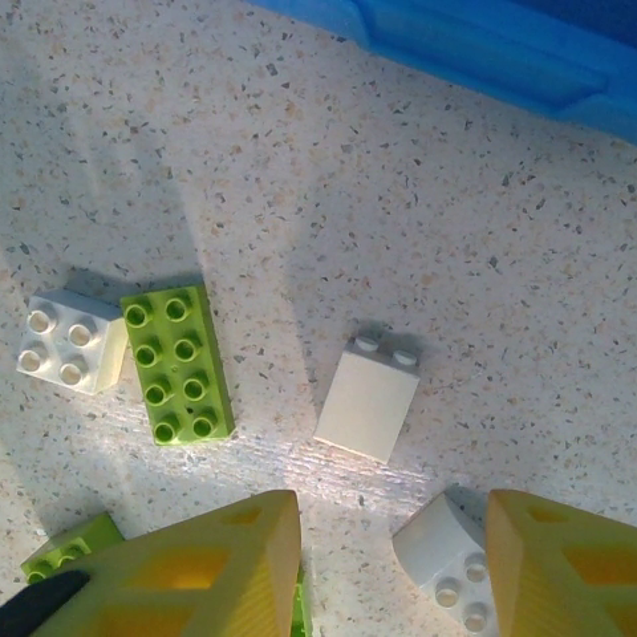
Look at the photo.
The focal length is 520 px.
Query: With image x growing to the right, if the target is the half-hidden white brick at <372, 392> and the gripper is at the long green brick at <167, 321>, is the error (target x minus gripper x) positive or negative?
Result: positive
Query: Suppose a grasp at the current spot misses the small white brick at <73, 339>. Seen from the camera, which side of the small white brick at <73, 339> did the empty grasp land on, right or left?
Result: right
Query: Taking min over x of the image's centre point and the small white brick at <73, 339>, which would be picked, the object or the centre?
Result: the object
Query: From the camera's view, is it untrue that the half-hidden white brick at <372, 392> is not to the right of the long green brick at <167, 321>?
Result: yes
